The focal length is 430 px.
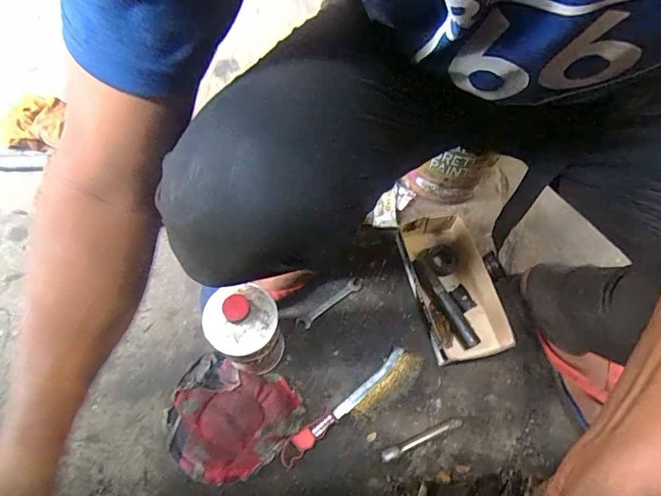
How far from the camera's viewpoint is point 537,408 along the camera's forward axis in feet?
2.08

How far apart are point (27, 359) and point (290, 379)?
1.270 feet

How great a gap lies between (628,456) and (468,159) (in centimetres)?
50.4

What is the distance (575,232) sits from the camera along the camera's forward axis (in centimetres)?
74.2

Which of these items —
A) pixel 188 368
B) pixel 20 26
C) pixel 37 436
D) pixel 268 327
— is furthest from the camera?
pixel 20 26

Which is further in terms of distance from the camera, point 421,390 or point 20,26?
point 20,26

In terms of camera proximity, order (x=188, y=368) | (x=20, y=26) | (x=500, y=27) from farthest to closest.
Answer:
(x=20, y=26) > (x=188, y=368) > (x=500, y=27)

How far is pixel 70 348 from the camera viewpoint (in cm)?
30.6

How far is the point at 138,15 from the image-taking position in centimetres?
22.1

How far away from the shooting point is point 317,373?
0.64 m

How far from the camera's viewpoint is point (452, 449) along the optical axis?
23.64 inches

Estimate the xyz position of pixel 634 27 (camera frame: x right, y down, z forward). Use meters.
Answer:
(0.162, -0.117, 0.237)

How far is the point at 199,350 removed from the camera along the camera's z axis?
0.64 m

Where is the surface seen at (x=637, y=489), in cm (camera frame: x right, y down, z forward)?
(13.6, 10.7, 19.3)

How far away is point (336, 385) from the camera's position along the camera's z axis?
0.63m

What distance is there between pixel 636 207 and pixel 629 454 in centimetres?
28.5

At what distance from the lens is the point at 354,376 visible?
2.097 feet

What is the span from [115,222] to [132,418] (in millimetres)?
413

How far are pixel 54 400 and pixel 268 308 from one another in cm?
23.1

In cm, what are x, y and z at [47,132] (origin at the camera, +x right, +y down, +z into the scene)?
(-49.1, -20.1, 72.0)

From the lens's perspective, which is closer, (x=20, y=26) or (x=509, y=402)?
(x=509, y=402)

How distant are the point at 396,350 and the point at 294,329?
160 mm

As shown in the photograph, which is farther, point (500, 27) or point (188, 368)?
point (188, 368)
